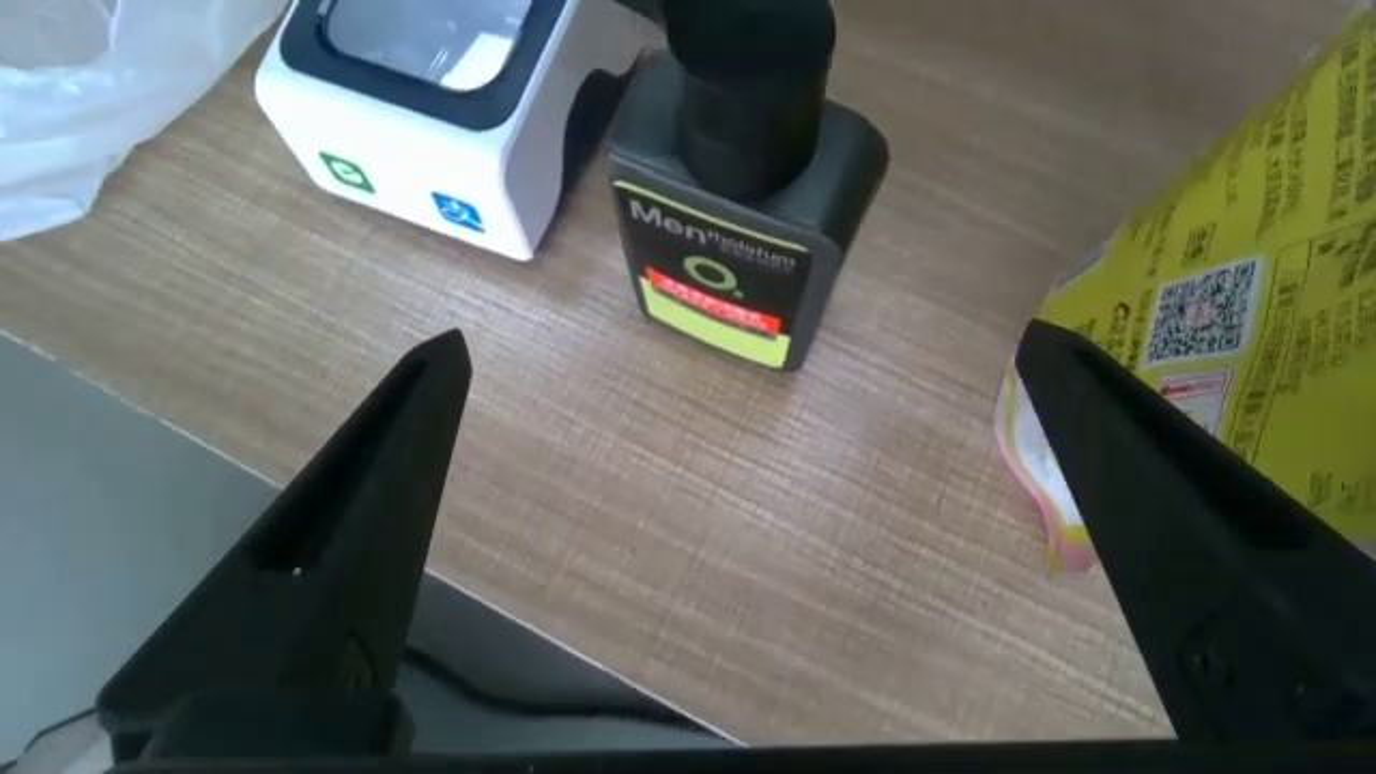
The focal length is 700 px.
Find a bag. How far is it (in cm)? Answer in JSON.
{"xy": [112, 63], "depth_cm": 21.5}
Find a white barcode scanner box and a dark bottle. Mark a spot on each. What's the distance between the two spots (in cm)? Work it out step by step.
White barcode scanner box: pixel (437, 99), depth ≈ 21.6 cm
Dark bottle: pixel (747, 162), depth ≈ 14.8 cm
Difference across the image ≈ 9.8 cm
Depth difference = 21.6 - 14.8 = 6.8 cm
Total distance = √(difference across the image² + depth difference²) = √(9.8² + 6.8²) = 11.9 cm
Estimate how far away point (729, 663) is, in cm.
22.3
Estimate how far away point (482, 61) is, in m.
0.219
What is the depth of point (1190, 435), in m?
0.087
